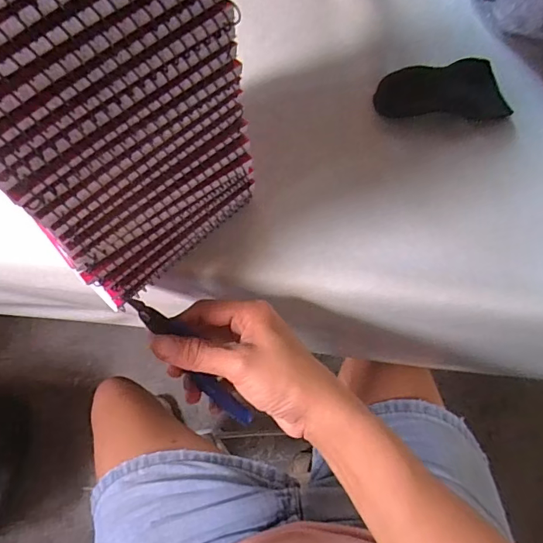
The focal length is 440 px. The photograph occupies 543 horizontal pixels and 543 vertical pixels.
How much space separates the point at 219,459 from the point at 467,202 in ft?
1.127

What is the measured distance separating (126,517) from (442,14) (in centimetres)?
56.7

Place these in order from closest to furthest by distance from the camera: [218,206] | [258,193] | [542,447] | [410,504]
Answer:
1. [410,504]
2. [218,206]
3. [258,193]
4. [542,447]

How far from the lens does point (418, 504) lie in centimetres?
26.0

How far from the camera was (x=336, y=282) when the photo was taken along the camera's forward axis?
12.56 inches

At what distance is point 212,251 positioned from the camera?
322 mm

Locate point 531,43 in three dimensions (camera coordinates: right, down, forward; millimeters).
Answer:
(234, -206, 399)

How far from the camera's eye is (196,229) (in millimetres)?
309

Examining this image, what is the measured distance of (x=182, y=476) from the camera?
435mm

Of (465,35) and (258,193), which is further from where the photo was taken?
(465,35)

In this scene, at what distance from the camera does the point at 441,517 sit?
0.845ft

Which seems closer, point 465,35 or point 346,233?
point 346,233

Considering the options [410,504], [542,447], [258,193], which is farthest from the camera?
[542,447]

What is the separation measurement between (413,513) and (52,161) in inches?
10.49

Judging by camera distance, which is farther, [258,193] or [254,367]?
[258,193]

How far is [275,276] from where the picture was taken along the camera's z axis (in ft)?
1.044

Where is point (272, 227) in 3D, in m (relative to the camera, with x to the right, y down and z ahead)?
(0.001, -0.033, 0.334)

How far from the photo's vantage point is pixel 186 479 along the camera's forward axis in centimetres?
43.1

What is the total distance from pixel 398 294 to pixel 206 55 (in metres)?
0.206

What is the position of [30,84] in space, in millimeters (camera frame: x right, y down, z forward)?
(-82, -64, 151)

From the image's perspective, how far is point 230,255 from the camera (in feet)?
1.059

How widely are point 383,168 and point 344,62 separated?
0.104 meters

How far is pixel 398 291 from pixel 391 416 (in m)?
0.193
